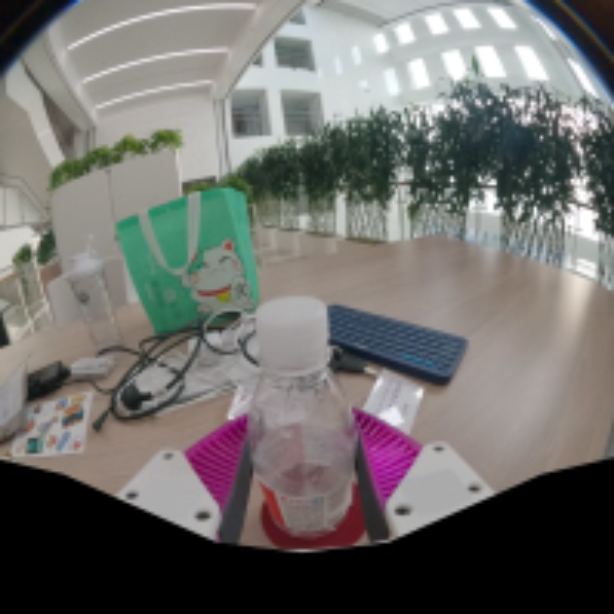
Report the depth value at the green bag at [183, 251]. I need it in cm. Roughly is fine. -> 44 centimeters
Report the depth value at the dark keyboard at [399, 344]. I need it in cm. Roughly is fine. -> 37 centimeters
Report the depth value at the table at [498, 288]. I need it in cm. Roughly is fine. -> 57 centimeters
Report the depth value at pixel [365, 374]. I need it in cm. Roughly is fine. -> 34 centimeters
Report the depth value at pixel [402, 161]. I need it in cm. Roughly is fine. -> 207 centimeters
